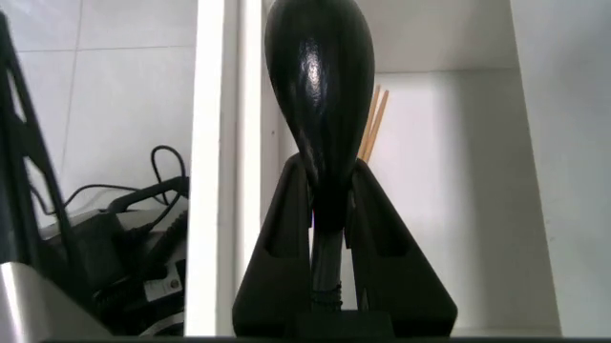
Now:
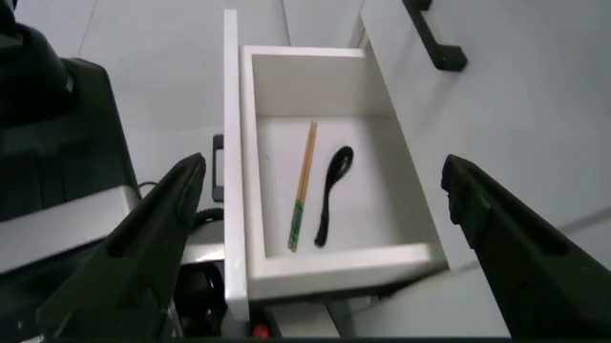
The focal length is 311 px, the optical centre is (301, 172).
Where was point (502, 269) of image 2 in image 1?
on the gripper
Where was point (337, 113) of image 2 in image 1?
[419, 68]
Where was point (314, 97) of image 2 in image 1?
[383, 45]
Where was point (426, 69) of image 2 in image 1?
out of view
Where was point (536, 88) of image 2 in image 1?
out of view
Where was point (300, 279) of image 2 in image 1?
out of view
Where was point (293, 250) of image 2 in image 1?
hidden
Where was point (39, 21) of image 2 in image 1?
out of view
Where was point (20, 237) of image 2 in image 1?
out of view
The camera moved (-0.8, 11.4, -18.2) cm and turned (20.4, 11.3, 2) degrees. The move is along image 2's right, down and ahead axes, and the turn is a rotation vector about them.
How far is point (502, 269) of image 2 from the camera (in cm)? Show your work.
Match in image 1: it moves with the camera, so can't triangulate
Depth by eye ≈ 8.4 cm
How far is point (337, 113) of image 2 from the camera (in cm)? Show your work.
Match in image 1: (419, 68)
Lens distortion: small
Without the rotation = (419, 68) rotated by (-20.4, -11.3, -2) degrees = (347, 182)
Shift in y = 182 - 113 = 69 px
Pixels from centre = 182 - 172 = 10 px
Depth = (focal length * move down - pixels from centre * move ahead) / shift = (311 * 11.4 - 10 * (-18.2)) / 69 = (3545.4 - (-182)) / 69 = 3727.4 / 69 = 54.0 cm
